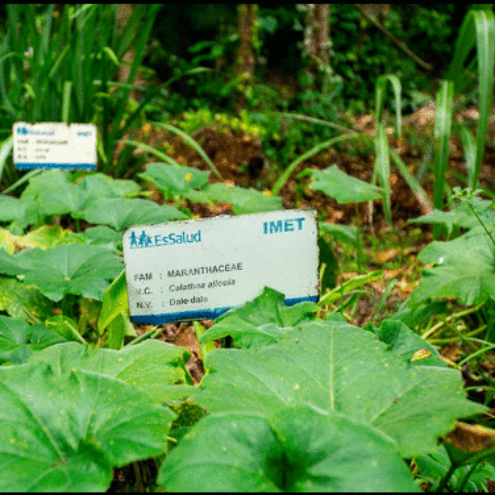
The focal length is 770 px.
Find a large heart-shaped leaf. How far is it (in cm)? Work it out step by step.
Pixel: (338, 383)
Opposite edges: (204, 362), (483, 407)
Apparent span = sqrt((483 - 204)**2 + (407 - 362)**2) = 283 px
True span ~ 35.3 cm
Distance from the camera = focal length * true span / apparent span = 770 * 35.3 / 283 = 96.0 cm
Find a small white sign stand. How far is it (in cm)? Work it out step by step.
Pixel: (219, 263)
Opposite edges: (125, 279), (317, 248)
Apparent span = sqrt((317 - 125)**2 + (279 - 248)**2) = 194 px
True span ~ 33.5 cm
Distance from the camera = focal length * true span / apparent span = 770 * 33.5 / 194 = 133.0 cm
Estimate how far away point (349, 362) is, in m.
0.988
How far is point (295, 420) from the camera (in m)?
0.861
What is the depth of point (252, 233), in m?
1.318
